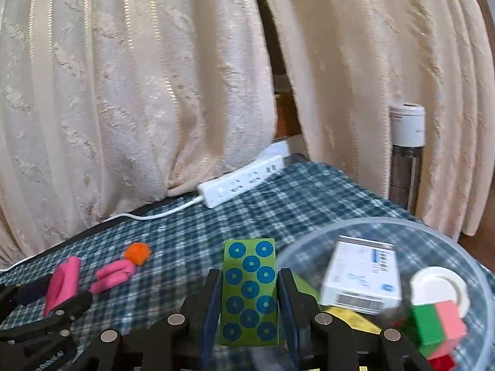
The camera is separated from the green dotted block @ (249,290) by 11.4 centimetres.
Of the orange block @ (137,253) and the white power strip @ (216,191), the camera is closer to the orange block.
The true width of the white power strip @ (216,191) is 4.6 centimetres.
